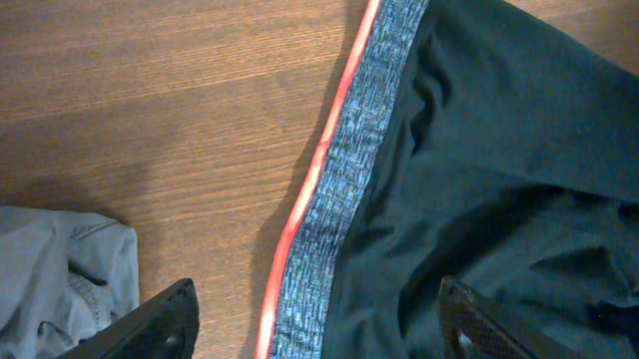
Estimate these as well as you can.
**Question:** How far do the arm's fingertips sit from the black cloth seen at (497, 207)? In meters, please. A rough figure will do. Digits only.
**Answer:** 0.21

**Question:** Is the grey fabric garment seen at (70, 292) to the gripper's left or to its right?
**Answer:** left

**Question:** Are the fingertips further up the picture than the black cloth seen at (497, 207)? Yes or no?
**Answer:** No.

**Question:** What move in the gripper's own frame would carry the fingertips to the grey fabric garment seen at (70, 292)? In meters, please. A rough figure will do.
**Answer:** 0.15 to the left, 0.07 down and 0.07 forward

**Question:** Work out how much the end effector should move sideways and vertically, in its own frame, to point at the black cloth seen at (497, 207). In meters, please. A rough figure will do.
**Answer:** 0.14 to the right and 0.06 down

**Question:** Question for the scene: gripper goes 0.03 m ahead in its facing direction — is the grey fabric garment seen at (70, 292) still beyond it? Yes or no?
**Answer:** Yes.

